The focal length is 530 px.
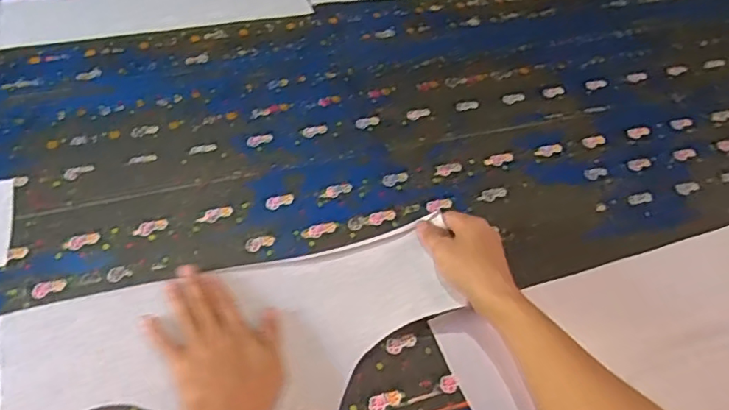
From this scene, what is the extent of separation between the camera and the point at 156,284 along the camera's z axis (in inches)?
21.04

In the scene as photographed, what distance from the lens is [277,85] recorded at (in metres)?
0.747

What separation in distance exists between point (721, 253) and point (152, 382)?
2.351ft

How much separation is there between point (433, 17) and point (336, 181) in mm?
393

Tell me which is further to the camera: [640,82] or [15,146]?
[640,82]

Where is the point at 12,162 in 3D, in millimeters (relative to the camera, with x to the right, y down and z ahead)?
(-433, -52, 604)

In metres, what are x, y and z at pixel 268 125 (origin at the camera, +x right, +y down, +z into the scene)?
(-0.130, -0.106, 0.701)

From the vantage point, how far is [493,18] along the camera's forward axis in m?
0.928

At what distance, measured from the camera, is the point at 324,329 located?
54.6 cm

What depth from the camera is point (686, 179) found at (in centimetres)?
76.3

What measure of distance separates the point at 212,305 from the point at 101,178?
0.228m

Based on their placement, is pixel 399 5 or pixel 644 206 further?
pixel 399 5

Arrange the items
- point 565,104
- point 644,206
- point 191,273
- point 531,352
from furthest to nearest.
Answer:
point 565,104 > point 644,206 > point 191,273 > point 531,352

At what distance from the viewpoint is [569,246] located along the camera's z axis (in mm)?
688

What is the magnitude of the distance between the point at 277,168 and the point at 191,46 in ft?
0.872

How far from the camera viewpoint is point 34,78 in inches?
27.05

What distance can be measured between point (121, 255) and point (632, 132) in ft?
2.292

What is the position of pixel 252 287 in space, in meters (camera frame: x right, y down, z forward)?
(-0.120, 0.087, 0.556)

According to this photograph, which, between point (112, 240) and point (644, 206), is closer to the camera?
point (112, 240)

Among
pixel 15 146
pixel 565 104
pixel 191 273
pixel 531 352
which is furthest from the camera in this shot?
pixel 565 104

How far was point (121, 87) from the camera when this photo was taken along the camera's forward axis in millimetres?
700

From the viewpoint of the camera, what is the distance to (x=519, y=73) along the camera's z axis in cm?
84.1

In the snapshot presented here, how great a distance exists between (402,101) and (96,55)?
45.1cm
